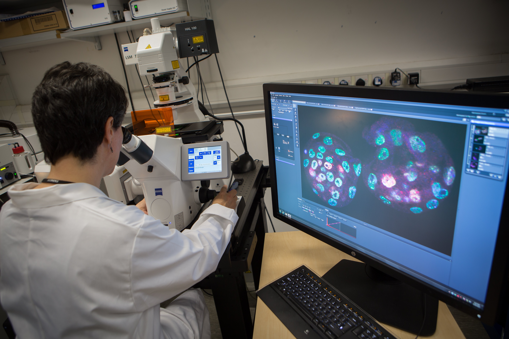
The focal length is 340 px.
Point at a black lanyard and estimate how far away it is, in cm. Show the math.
Position in the image: (54, 181)
Opposite edges: (40, 180), (74, 183)
Size in pixels = sqrt((74 - 40)^2 + (183 - 180)^2) = 34 px
True size ≈ 7.0 cm
Depth = focal length * true size / size in pixels = 340 * 7.0 / 34 = 70.0 cm
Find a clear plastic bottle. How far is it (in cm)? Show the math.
Position in the image: (23, 160)
Opposite edges: (14, 143), (29, 173)
Size in pixels = sqrt((29 - 14)^2 + (173 - 143)^2) = 34 px
True size ≈ 16.2 cm
Depth = focal length * true size / size in pixels = 340 * 16.2 / 34 = 162.0 cm
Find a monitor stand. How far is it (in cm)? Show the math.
Position in the image: (384, 297)
Opposite edges: (331, 268), (436, 324)
Size in pixels = sqrt((436 - 331)^2 + (324 - 268)^2) = 119 px
True size ≈ 25.8 cm
Depth = focal length * true size / size in pixels = 340 * 25.8 / 119 = 73.7 cm
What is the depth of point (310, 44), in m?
1.829
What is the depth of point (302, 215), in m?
0.828
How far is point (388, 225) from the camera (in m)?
0.654
